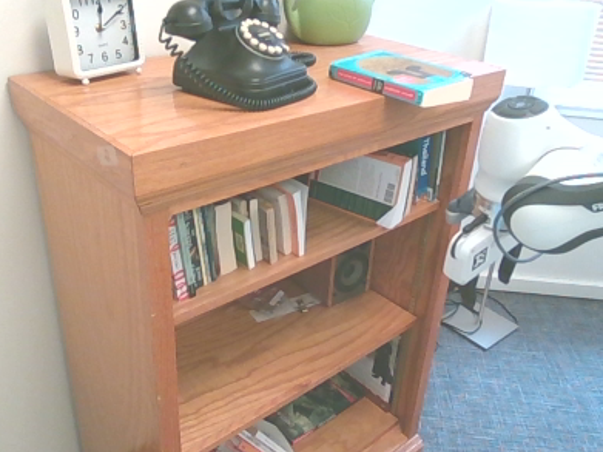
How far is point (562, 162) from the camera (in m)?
0.731
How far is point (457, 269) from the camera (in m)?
0.875
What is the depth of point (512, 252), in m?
0.970
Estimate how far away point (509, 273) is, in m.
0.999
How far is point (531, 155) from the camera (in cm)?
78.0
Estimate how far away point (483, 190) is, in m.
0.842
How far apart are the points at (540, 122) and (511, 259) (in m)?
0.293
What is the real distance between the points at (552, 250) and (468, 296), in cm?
25.7
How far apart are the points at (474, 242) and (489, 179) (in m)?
0.091
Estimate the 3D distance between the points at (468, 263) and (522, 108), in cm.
22.3
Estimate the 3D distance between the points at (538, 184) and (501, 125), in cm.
10.4
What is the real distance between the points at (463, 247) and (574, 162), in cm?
18.9
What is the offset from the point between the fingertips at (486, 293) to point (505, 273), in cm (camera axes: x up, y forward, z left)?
3.2, 0.3, -3.1
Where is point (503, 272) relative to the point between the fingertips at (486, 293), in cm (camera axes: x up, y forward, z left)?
3.5, 0.4, -2.9
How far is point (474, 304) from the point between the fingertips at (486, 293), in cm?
5.0
